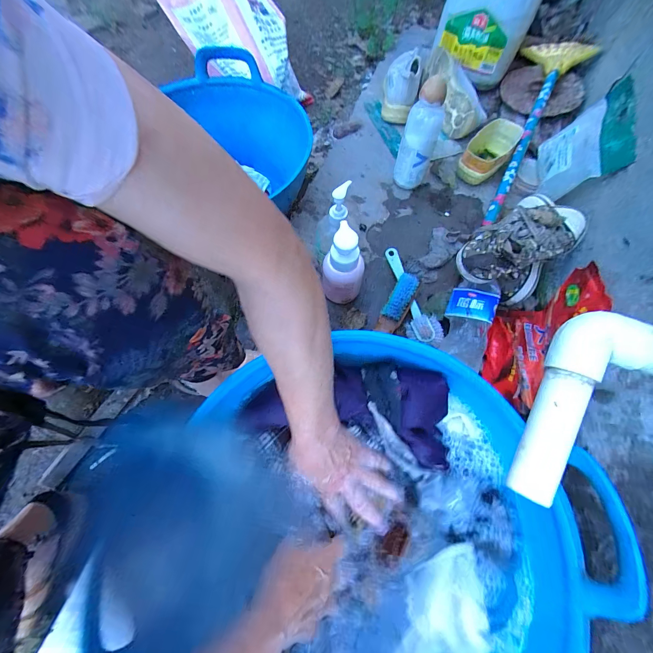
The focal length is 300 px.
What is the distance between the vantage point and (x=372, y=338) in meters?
0.345

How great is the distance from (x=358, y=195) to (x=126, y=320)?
595 millimetres

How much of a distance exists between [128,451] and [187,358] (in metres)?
0.406

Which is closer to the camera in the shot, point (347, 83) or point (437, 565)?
point (437, 565)

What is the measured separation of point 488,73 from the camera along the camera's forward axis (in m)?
0.750

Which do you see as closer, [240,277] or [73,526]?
[240,277]

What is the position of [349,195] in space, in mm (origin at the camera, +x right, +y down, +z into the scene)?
(50, -282, 644)

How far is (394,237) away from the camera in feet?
1.997

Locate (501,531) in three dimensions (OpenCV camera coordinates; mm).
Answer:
(187, 218, 319)

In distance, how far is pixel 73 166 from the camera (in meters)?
0.120

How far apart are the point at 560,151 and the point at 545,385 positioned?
2.121 ft

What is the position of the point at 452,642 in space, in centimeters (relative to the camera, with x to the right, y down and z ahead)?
(12.2, 30.5, 28.9)

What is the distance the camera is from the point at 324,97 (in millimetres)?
891

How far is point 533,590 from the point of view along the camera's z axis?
0.989 ft

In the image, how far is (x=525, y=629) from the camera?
28.8 cm

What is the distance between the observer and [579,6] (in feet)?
3.326

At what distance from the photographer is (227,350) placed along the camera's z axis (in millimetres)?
328

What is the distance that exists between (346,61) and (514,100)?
54.1cm

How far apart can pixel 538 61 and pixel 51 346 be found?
1.144m

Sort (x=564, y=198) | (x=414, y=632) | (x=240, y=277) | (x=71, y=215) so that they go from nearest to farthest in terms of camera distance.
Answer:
(x=71, y=215) → (x=240, y=277) → (x=414, y=632) → (x=564, y=198)

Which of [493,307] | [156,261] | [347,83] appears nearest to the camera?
[156,261]

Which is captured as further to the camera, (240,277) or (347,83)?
(347,83)

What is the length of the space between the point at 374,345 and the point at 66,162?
298 millimetres
